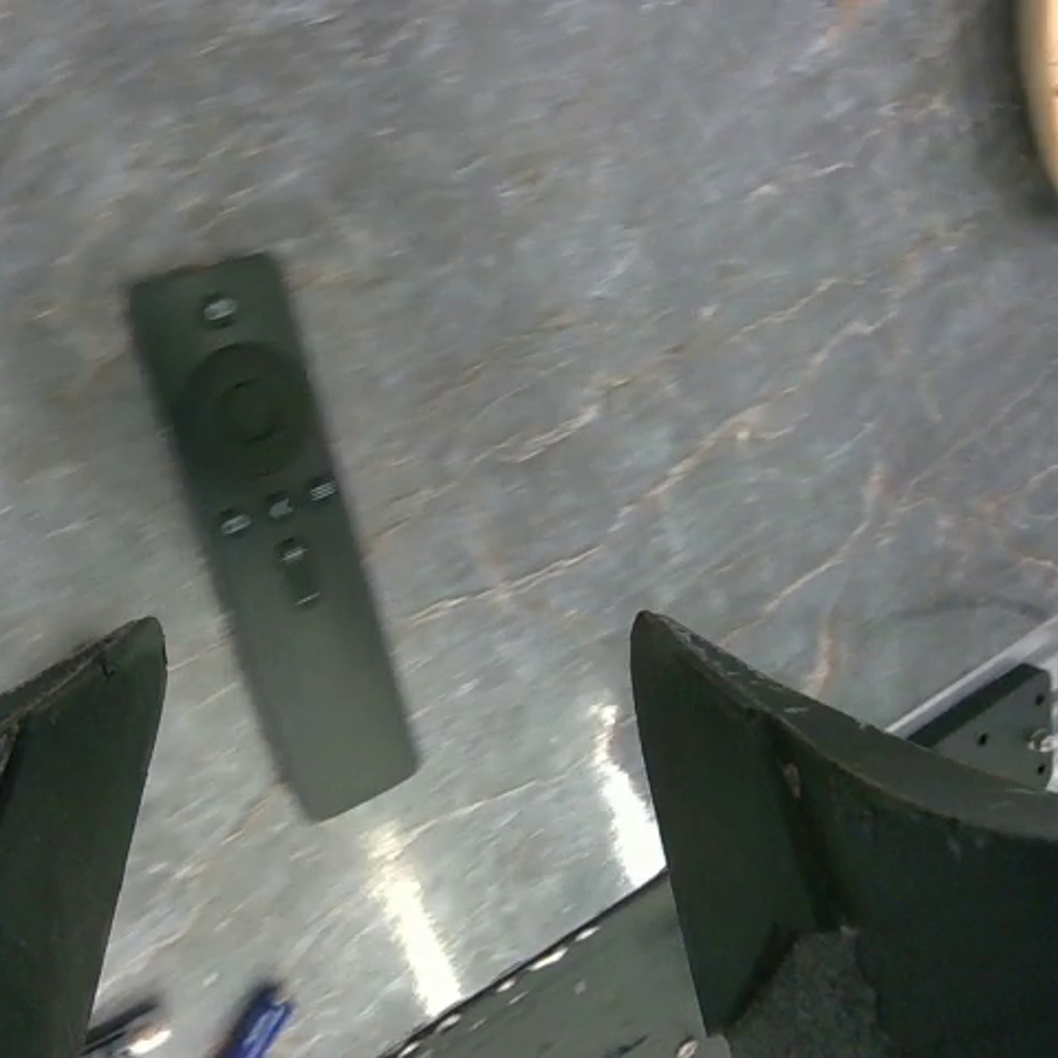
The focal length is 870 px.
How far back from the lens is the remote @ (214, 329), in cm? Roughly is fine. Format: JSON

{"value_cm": 20}

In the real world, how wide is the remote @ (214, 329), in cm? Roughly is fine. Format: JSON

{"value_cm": 4}

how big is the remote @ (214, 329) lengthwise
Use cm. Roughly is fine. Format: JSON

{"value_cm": 15}

